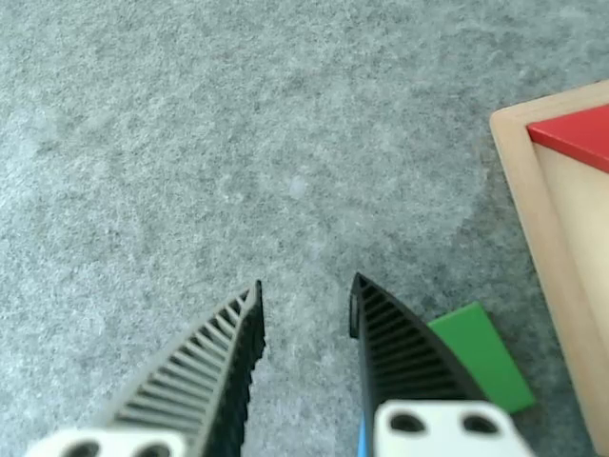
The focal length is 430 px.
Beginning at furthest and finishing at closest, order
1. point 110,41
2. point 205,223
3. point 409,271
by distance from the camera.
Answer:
point 110,41, point 205,223, point 409,271

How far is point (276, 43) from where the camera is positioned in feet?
0.668

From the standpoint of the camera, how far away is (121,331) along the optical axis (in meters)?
0.187

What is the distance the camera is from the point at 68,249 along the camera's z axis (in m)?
0.207

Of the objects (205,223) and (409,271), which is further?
(205,223)

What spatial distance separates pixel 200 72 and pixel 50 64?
0.102 meters

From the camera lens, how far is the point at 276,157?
0.613ft

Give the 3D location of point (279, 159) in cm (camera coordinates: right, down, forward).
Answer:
(-1.0, -3.2, 18.6)

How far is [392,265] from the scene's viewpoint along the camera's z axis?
0.160 metres

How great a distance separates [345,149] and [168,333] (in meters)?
0.106

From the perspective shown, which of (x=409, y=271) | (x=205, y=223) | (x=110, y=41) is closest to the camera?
(x=409, y=271)

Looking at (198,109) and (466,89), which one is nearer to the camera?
(466,89)

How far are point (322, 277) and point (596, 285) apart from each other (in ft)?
0.300

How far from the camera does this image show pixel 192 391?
3.41 inches

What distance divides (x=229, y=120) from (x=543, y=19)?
136mm

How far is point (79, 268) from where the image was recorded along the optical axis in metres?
0.203

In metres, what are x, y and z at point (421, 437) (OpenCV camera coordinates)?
(0.019, 0.034, 0.071)

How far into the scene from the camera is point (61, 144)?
0.228 m

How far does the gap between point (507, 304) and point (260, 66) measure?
148 millimetres

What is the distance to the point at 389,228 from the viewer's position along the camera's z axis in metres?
0.164

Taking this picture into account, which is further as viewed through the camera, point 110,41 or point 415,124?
point 110,41

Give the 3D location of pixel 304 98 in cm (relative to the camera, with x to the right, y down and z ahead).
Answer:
(0.1, -5.9, 19.1)

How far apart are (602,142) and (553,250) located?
0.130 ft
